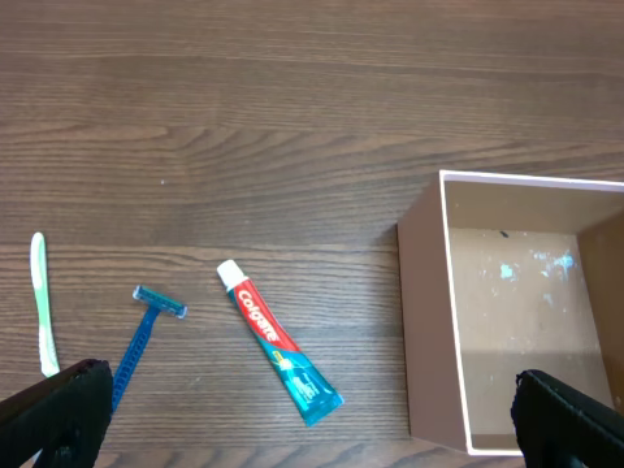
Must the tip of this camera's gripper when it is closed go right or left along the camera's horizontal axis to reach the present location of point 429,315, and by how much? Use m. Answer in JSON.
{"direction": "right", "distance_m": 0.086}

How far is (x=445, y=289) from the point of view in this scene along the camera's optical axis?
279 mm

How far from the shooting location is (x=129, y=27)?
1.445 ft

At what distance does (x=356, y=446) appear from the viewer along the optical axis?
12.82 inches

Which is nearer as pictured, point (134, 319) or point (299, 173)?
point (134, 319)

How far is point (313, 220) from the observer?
1.272 feet

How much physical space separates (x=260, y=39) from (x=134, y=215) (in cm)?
23.4

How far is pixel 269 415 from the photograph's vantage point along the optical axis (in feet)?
1.070

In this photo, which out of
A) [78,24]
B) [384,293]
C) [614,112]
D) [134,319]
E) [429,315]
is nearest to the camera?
[429,315]

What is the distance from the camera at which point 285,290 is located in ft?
1.188

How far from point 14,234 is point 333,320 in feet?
0.911

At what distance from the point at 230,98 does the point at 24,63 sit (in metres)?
0.205

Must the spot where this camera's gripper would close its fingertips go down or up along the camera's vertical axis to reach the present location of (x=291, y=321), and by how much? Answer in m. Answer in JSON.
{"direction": "down", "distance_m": 0.039}

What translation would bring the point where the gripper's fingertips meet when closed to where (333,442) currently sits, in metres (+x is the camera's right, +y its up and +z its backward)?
(0.018, -0.127, -0.229)

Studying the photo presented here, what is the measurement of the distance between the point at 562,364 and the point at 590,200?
144 millimetres

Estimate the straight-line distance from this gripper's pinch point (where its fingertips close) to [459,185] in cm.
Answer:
25.1

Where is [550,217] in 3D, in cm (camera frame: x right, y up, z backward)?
(21.1, 1.4, -37.3)

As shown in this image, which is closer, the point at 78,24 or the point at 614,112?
the point at 78,24

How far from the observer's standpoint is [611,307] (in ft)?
1.204

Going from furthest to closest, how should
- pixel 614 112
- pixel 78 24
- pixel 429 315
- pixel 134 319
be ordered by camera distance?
pixel 614 112 → pixel 78 24 → pixel 134 319 → pixel 429 315

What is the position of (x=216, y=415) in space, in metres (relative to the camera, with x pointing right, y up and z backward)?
(-0.073, -0.139, -0.322)

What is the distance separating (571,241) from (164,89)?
1.405ft

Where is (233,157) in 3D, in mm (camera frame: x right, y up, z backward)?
(-75, 72, -401)

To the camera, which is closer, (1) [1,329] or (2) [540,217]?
(1) [1,329]

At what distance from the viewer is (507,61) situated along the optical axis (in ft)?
1.593

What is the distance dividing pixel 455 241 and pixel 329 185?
5.09 inches

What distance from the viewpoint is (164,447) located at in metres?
0.310
